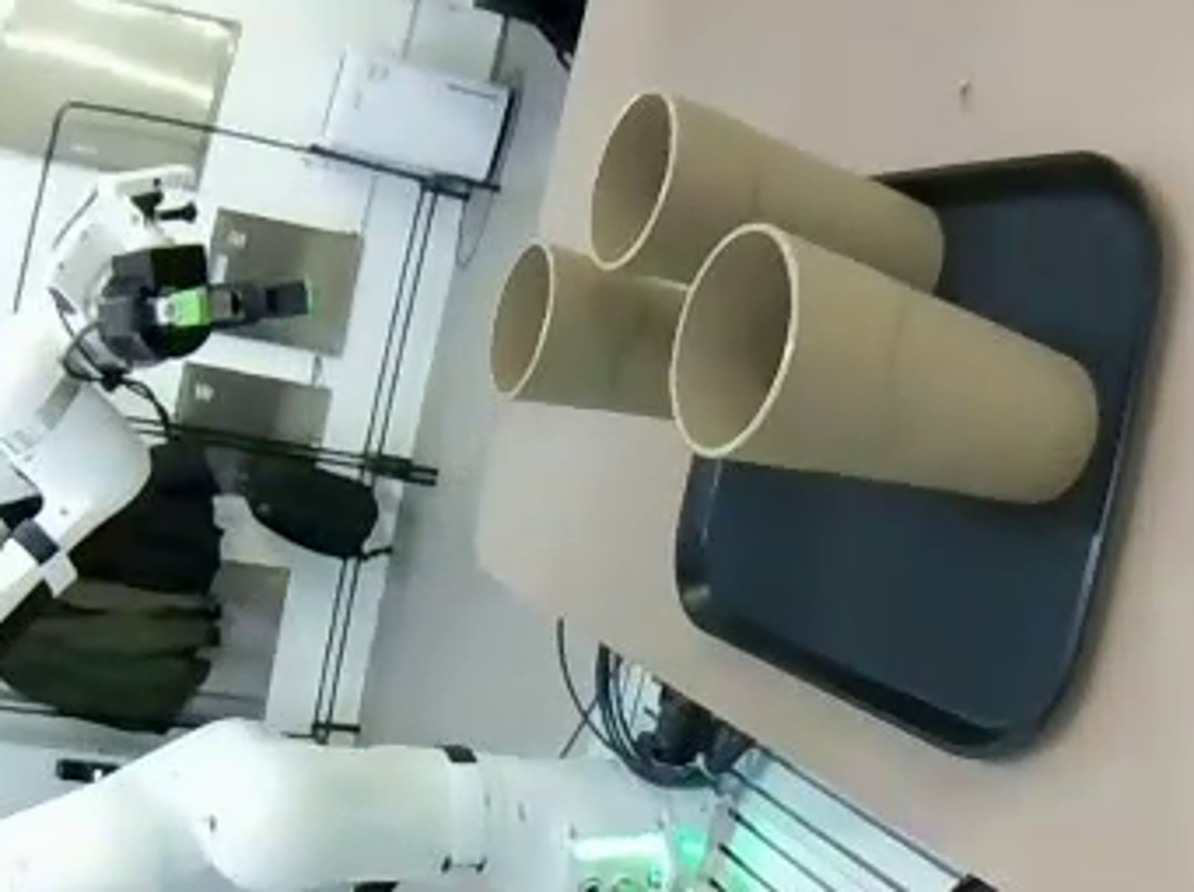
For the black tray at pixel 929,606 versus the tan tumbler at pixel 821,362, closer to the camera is the tan tumbler.
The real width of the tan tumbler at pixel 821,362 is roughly 7.3 centimeters.
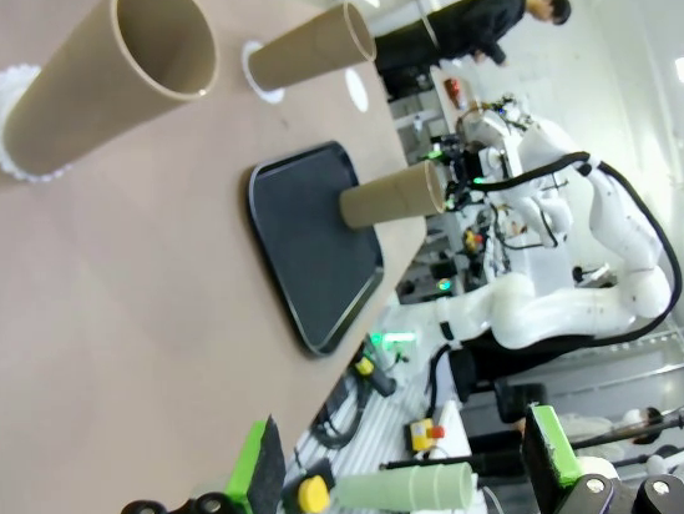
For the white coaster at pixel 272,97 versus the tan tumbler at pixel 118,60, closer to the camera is the tan tumbler.
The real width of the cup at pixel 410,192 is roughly 6.7 centimeters.
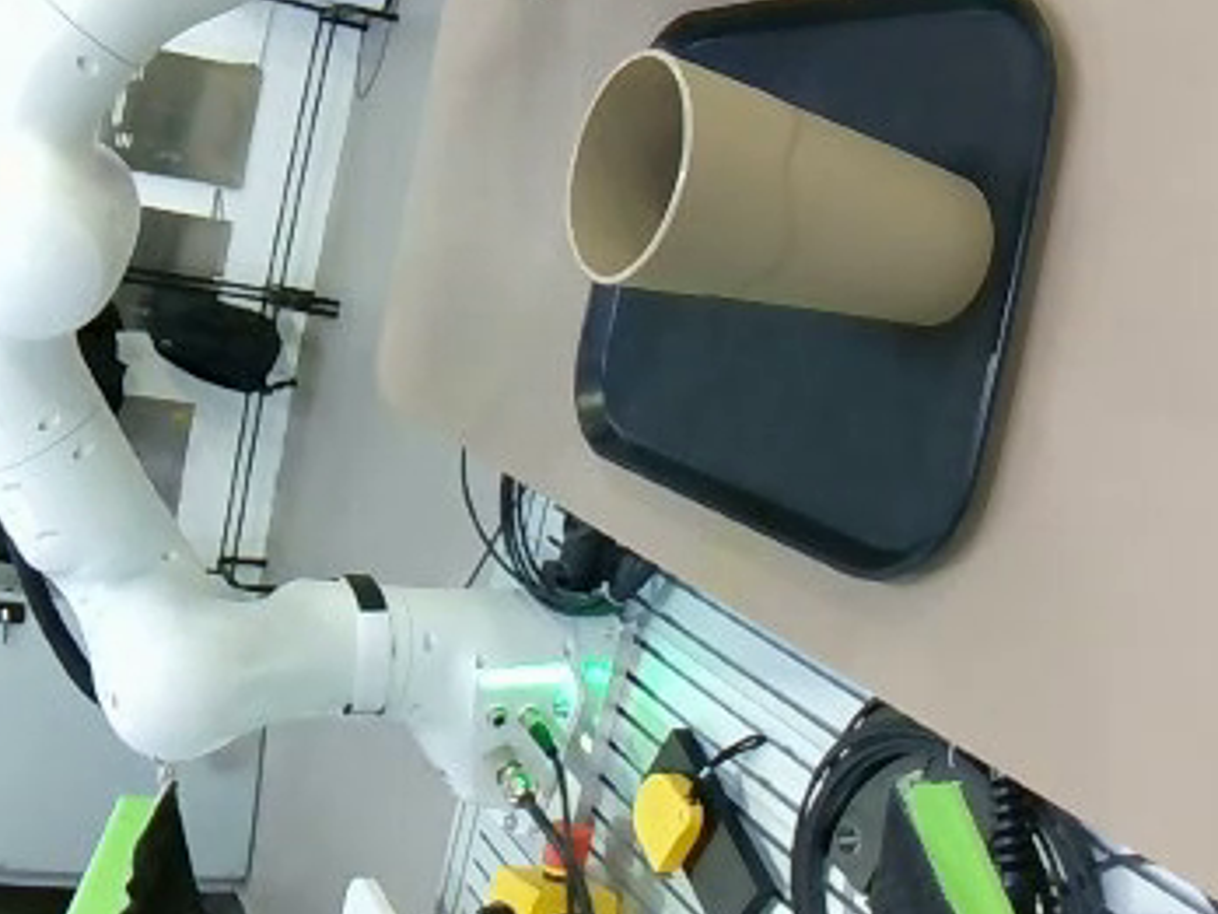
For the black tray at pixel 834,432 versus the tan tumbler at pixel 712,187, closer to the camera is the tan tumbler.
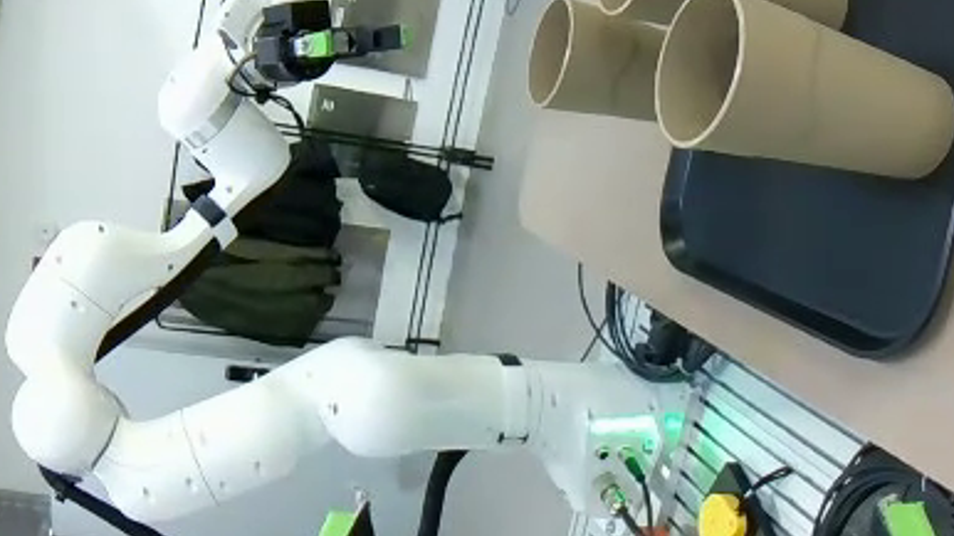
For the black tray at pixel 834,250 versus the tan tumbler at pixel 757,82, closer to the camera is the tan tumbler.
